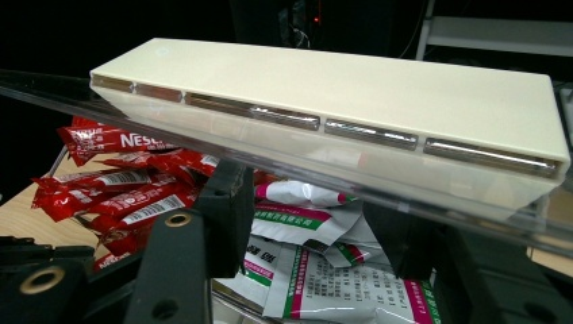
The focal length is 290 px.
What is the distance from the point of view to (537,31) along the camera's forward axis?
1.371m

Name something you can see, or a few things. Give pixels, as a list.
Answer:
- clear lid [68,100]

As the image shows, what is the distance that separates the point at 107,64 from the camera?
0.212 meters

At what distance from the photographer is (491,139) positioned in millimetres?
93

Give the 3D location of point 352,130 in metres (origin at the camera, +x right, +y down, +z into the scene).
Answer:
(0.026, -0.013, 0.117)

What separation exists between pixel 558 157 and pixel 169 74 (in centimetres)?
19.0

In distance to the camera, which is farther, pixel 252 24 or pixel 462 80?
pixel 252 24

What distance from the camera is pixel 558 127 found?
11.1cm

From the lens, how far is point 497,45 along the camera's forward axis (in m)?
1.473

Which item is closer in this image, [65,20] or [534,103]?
[534,103]

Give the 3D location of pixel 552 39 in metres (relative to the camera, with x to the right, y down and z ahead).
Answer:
(1.236, -0.567, 1.359)

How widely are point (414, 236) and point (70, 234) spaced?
50.5 centimetres

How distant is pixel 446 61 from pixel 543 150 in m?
2.178

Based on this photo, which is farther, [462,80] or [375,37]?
[375,37]

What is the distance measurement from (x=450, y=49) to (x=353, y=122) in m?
2.154

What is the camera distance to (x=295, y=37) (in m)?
1.732

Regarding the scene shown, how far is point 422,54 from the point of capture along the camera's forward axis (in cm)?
159.8

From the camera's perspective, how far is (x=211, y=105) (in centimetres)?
16.7
